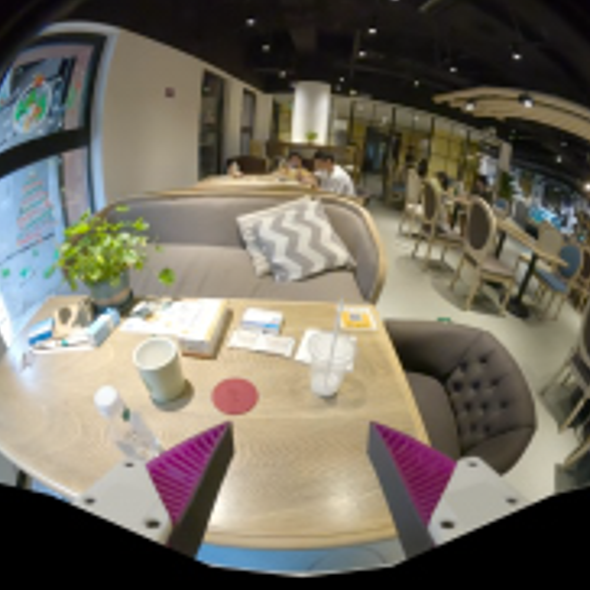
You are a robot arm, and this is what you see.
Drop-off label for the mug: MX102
What's the distance to the surface at (500, 380) from the camera position?

About 0.7 m.

Distance from the table @ (280, 461) to the surface at (79, 393)?

About 0.5 m.

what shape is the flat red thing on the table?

It's round, like a flat disc.

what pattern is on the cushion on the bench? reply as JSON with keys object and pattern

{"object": "cushion", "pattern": "zigzag chevron"}

What's the camera depth reading for the surface at (254, 160)?

About 3.6 m.

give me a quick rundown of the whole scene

It's an indoor seating area that looks like a cafe, with a wooden table in front of the gripper holding cups, a bottle, a potted plant and some small packets. A padded bench and a dark armchair sit around it. Further back there are more tables and chairs, with a few people seated.

If you measured from the camera, would the table @ (280, 461) or the surface at (358, 147) be closer?

The table @ (280, 461).

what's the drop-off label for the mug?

MX102

